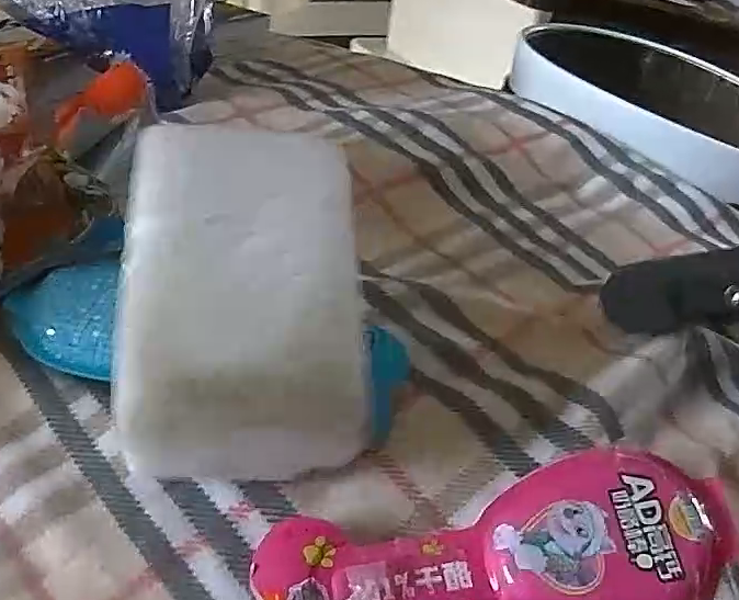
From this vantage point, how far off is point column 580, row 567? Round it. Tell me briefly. 11 cm or so.
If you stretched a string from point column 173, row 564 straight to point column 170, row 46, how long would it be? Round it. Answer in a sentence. I get 21 cm.
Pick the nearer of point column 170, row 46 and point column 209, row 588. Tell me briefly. Point column 209, row 588.
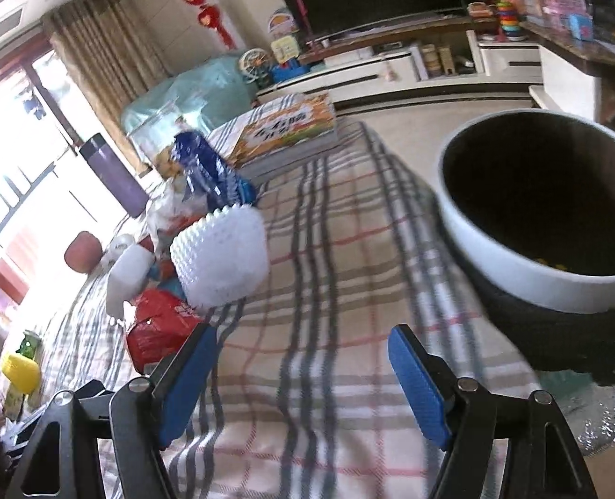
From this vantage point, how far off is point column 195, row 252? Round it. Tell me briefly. 20 cm or so.
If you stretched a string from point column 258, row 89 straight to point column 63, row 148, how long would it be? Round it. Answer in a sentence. I get 252 cm.
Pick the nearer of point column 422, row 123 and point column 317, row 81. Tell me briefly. Point column 422, row 123.
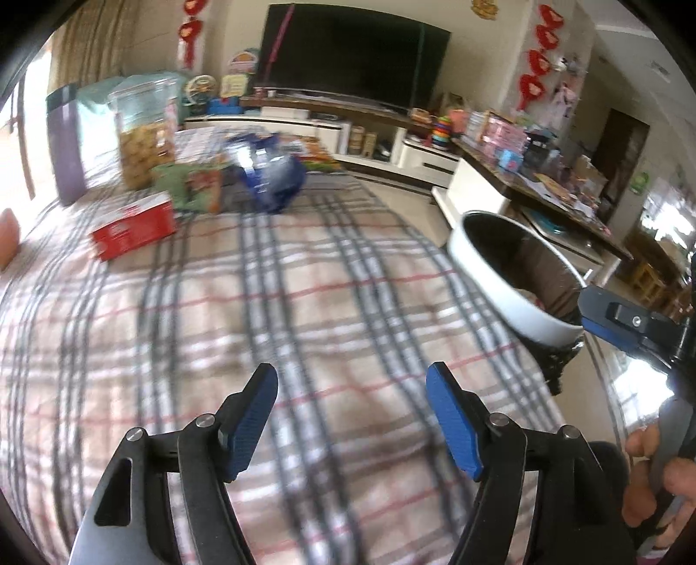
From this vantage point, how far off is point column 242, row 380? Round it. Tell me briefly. 14 cm or so.
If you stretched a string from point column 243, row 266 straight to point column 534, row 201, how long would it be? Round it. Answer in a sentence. I get 105 cm.
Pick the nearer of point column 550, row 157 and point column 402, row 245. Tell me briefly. Point column 402, row 245.
